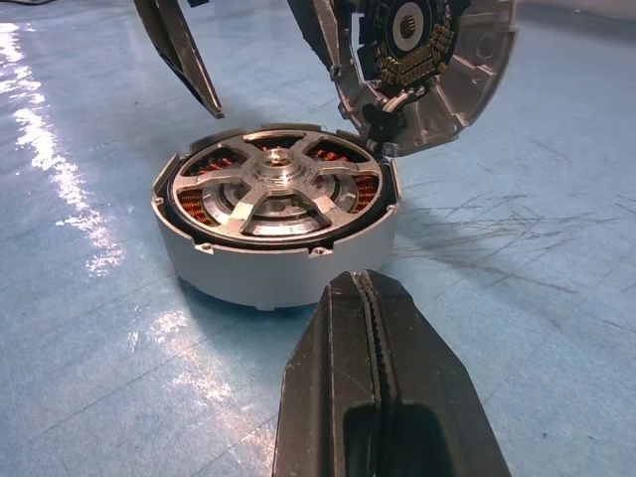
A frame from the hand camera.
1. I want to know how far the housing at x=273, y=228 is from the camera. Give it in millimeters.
Estimated at 127 mm.
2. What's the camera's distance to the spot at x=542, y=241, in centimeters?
Depth: 17.5 cm.
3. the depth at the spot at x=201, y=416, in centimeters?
Estimated at 11.6 cm.
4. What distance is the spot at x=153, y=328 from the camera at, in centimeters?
Its depth is about 14.0 cm.
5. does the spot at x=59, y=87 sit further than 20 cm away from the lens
yes
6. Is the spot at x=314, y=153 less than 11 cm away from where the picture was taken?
no
